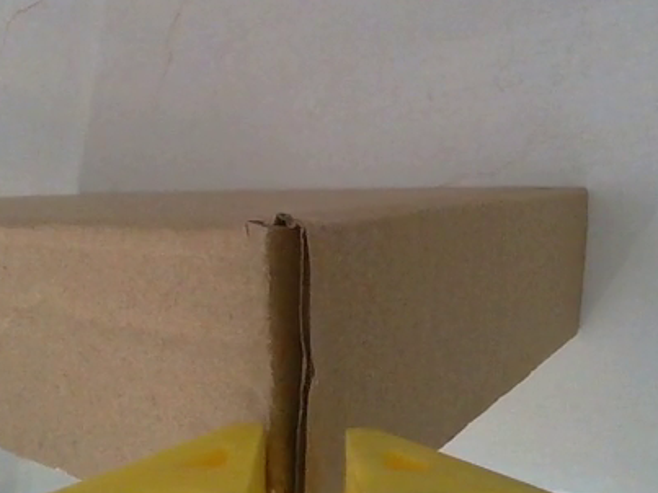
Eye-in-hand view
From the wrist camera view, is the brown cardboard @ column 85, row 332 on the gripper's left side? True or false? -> True
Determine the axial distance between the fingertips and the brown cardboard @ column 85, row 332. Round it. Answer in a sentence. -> The approach-axis offset between the TCP and the brown cardboard @ column 85, row 332 is 1 in.
